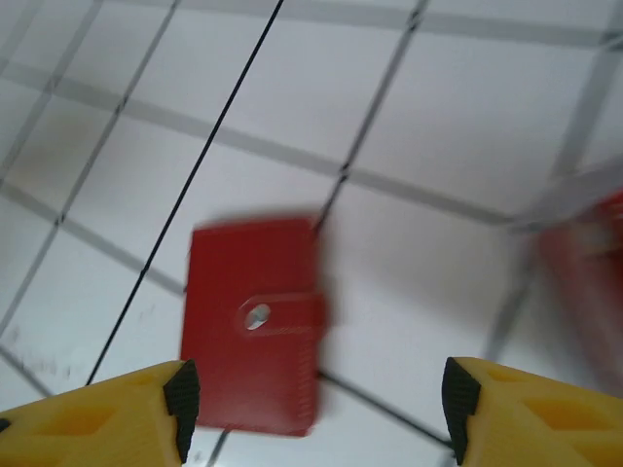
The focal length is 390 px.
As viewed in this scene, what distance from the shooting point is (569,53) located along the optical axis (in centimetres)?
18.6

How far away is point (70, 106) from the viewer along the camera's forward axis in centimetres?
32.4

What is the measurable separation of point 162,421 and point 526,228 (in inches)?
6.46

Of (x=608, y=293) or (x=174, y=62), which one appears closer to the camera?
(x=608, y=293)

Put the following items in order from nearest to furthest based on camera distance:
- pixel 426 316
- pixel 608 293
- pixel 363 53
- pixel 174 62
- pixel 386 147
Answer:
pixel 608 293 < pixel 426 316 < pixel 386 147 < pixel 363 53 < pixel 174 62

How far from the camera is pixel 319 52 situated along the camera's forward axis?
0.24 meters

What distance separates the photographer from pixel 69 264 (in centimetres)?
27.3

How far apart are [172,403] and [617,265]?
0.14 m

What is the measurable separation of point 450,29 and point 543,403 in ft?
0.68

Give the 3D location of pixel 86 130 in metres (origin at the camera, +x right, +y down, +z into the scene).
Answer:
(-0.182, -0.086, 0.308)

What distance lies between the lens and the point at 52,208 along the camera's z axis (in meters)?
0.30

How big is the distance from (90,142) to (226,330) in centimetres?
20.9

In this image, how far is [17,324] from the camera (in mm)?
276

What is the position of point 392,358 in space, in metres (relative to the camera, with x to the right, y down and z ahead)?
(0.038, 0.056, 0.178)

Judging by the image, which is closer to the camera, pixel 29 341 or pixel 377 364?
pixel 377 364

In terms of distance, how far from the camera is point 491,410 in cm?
6.9

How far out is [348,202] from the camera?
0.21 meters
